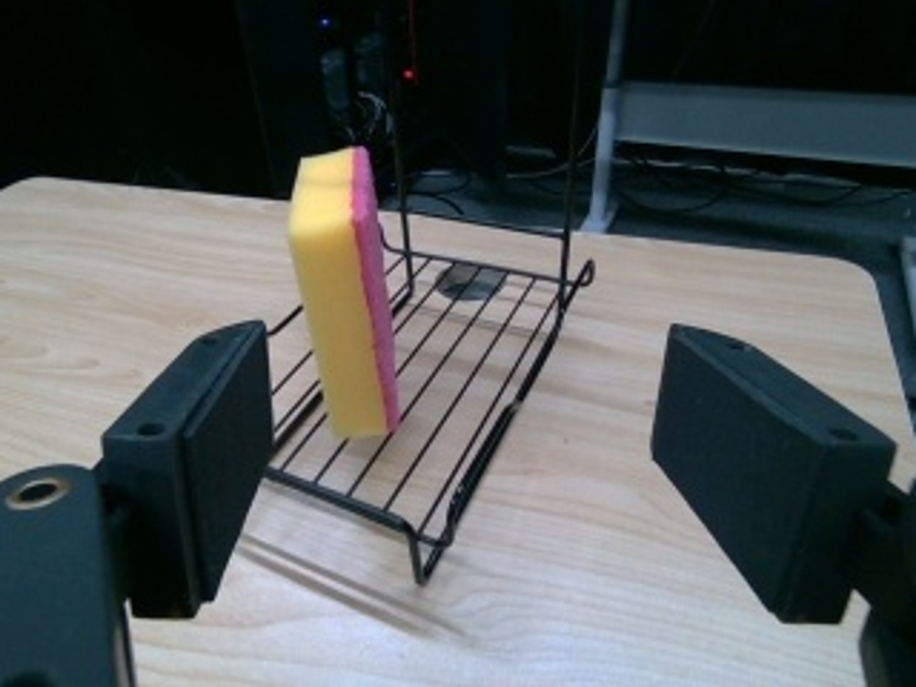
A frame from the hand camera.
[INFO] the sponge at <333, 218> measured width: 3.2 cm.
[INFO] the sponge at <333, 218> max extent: 12.2 cm.
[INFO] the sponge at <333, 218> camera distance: 22.2 cm.
